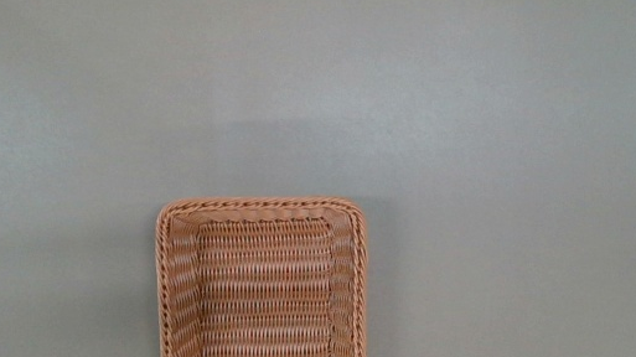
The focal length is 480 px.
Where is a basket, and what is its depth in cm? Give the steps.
Position in the image: (260, 275)
Edges: (161, 337), (363, 334)
Size in pixels = √((363 - 161)² + (337 - 334)²) = 202 px
Physical size ≈ 24.1 cm
Distance = focal length · physical size / size in pixels = 480 · 24.1 / 202 = 57.3 cm
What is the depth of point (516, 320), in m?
0.646
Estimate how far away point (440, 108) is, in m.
0.614
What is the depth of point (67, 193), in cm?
60.2
